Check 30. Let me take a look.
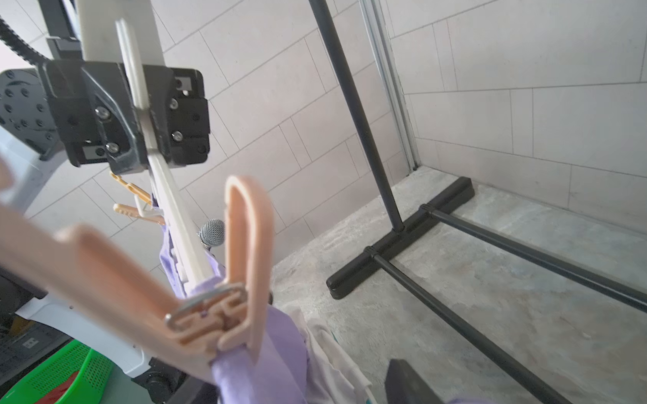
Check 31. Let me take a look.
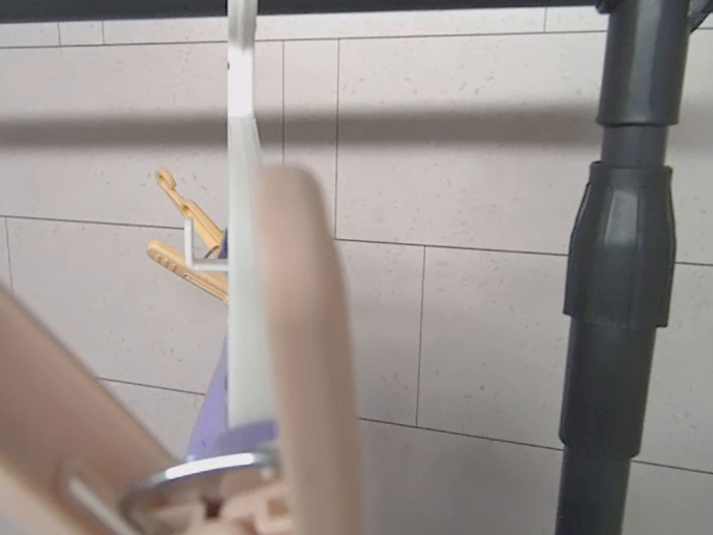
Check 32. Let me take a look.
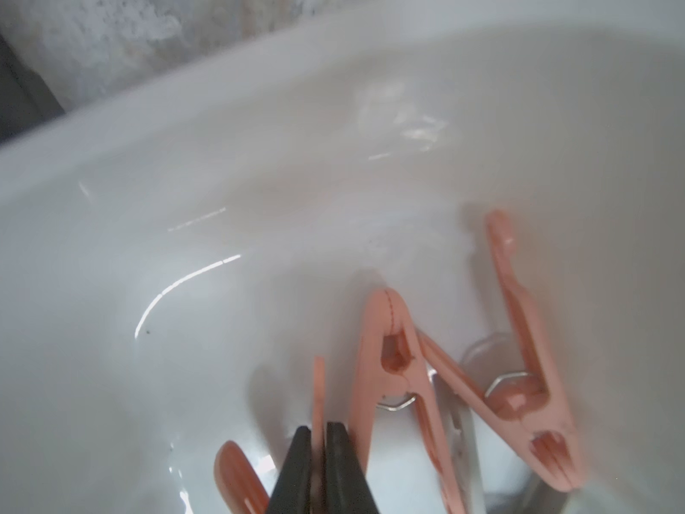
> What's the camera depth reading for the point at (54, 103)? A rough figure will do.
The camera sees the point at (54, 103) at a depth of 9 cm.
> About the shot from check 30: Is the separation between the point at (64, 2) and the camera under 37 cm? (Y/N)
Y.
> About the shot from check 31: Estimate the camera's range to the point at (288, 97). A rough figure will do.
The distance between the lens and the point at (288, 97) is 45 cm.
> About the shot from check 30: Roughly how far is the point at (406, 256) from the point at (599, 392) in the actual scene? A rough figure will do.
Between the point at (406, 256) and the point at (599, 392), the distance is 31 cm.
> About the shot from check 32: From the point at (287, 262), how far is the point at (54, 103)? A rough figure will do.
Straight-line distance, the point at (287, 262) to the point at (54, 103): 10 cm.
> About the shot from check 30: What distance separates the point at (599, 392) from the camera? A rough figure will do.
The point at (599, 392) appears at a camera distance of 30 cm.
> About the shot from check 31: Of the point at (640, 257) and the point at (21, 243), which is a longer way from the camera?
For the point at (640, 257) versus the point at (21, 243), the deeper object is the point at (21, 243).
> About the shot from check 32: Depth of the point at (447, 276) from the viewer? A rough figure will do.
Along the camera's viewing axis, the point at (447, 276) is 10 cm out.
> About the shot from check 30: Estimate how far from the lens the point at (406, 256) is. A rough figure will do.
The camera's distance to the point at (406, 256) comes out to 56 cm.
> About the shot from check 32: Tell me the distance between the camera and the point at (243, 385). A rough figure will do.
The camera is separated from the point at (243, 385) by 11 cm.
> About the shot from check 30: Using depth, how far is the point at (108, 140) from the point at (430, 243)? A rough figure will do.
From the point at (108, 140) to the point at (430, 243) it is 55 cm.
